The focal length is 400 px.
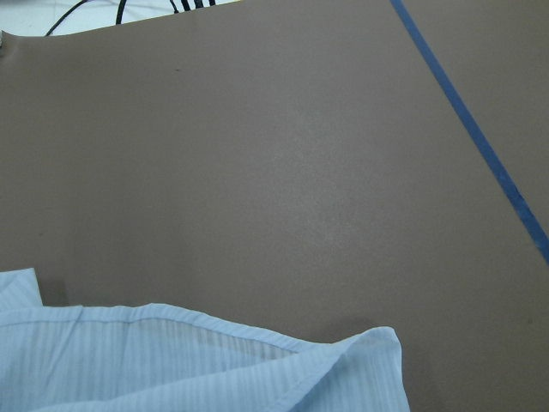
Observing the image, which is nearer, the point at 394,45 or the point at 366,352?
the point at 366,352

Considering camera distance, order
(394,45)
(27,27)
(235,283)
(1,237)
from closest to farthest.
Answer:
(235,283)
(1,237)
(394,45)
(27,27)

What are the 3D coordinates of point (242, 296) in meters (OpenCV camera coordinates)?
(-0.021, 0.058, 0.249)

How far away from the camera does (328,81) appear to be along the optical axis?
1.103 feet

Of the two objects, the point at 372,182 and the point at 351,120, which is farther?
the point at 351,120

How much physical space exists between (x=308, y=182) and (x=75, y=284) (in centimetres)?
17.2

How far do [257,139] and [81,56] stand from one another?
0.195 m

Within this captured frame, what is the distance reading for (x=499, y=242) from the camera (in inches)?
10.16

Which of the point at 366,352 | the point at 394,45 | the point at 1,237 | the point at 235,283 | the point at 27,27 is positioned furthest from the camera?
the point at 27,27

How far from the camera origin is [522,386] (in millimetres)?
216

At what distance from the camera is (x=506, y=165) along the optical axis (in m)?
0.287

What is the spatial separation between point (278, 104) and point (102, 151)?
0.474ft

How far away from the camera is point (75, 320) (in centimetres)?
24.6

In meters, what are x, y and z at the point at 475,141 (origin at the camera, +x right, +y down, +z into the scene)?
(0.151, -0.048, 0.299)

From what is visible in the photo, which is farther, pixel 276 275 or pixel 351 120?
pixel 351 120

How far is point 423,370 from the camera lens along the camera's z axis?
0.223m

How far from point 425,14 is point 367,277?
0.270 meters

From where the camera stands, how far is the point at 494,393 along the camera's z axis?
215 millimetres

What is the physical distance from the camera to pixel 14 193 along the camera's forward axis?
296mm

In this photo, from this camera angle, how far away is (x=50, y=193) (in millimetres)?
294

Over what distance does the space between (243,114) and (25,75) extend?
0.678ft

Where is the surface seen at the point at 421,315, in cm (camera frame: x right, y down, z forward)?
(8.7, 6.6, 23.8)

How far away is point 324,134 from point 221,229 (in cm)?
11.0
